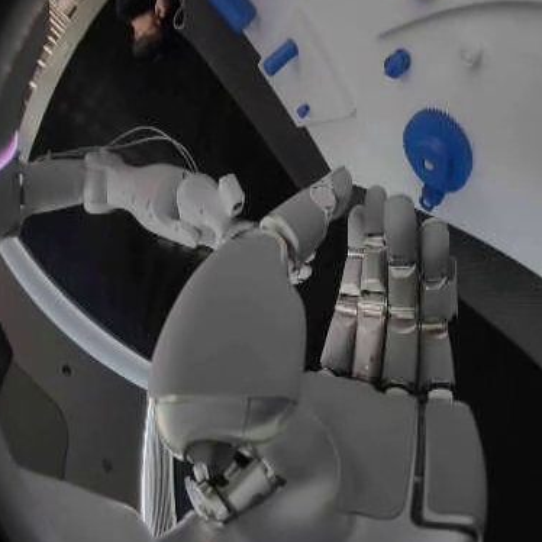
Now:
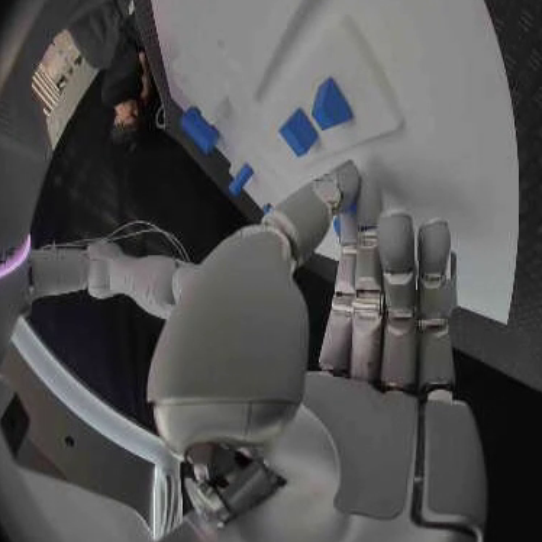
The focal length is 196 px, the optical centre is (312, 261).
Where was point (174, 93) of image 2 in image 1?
out of view
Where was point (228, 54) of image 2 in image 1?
out of view
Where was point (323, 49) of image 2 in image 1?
out of view
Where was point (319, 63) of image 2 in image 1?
out of view
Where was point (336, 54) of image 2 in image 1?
out of view
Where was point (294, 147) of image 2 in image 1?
out of view
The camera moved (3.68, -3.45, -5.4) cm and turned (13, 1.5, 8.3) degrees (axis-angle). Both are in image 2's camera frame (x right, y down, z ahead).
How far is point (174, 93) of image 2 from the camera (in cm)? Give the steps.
Same point in image 1: out of view, so can't triangulate
Depth by eye ≈ 23.0 cm
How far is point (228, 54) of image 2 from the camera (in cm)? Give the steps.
Same point in image 1: out of view, so can't triangulate
Depth by eye ≈ 10.8 cm
